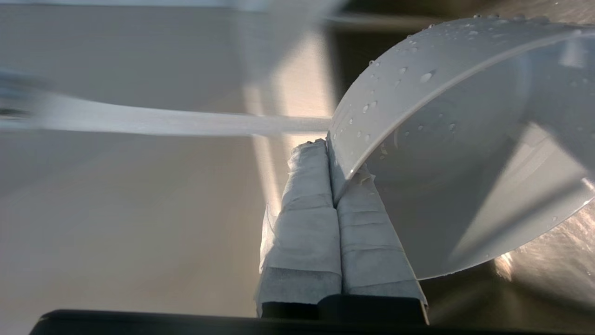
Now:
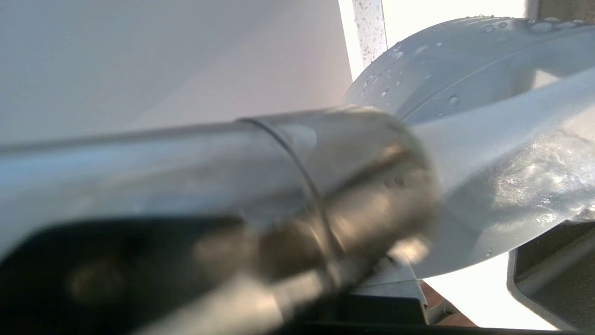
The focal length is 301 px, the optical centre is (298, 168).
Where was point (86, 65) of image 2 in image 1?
[55, 126]
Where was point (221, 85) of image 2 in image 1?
[147, 150]
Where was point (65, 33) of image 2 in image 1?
[49, 106]
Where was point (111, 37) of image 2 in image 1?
[77, 112]
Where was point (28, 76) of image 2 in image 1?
[15, 127]
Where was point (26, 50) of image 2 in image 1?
[21, 113]
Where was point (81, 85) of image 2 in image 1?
[48, 137]
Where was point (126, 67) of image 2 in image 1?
[82, 130]
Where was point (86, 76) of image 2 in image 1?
[53, 132]
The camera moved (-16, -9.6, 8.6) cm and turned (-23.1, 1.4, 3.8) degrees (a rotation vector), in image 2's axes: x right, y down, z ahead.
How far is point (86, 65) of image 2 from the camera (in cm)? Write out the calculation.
In image 1: (55, 126)
Lens distortion: small
With the camera's turn undone = (55, 126) rotated by (23.1, -1.4, -3.8) degrees = (-1, 5)
Disparity in x = -1 − 86 = -87 px
Pixels from centre = -1 − 298 = -299 px
Depth = (focal length × move right − pixels from centre × move ahead) / disparity = (301 × (-16) − (-299) × 8.6) / (-87) = (-4816 − (-2571.4)) / (-87) = -2244.6 / (-87) = 25.8 cm
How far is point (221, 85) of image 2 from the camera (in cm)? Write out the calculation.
In image 1: (147, 150)
Lens distortion: small
With the camera's turn undone = (147, 150) rotated by (23.1, -1.4, -3.8) degrees = (115, 29)
Disparity in x = 115 − 221 = -106 px
Pixels from centre = 115 − 298 = -183 px
Depth = (focal length × move right − pixels from centre × move ahead) / disparity = (301 × (-16) − (-183) × 8.6) / (-106) = (-4816 − (-1573.8)) / (-106) = -3242.2 / (-106) = 30.6 cm
